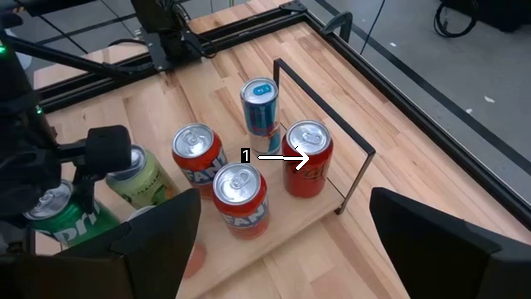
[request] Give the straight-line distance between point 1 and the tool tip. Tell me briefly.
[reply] 220 mm, roughly.
